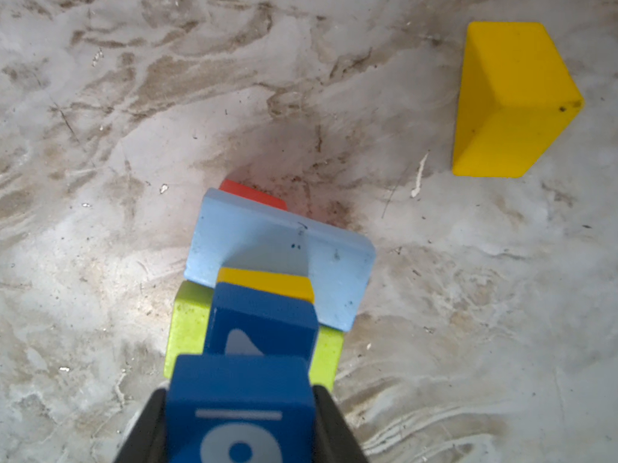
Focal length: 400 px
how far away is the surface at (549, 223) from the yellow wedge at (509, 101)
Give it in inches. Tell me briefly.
Looks like 2.7 in.
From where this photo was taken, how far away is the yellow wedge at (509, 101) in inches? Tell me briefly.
The depth is 5.8 in.
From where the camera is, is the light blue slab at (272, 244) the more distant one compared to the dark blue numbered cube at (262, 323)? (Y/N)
Y
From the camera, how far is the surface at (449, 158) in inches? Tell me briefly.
7.1 in.
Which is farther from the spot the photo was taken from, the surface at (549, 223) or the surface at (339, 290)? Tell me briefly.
the surface at (549, 223)
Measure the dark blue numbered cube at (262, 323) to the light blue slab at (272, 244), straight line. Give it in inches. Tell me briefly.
Close to 1.2 in.
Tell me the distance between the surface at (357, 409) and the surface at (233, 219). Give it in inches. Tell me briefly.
Straight line: 4.8 in.
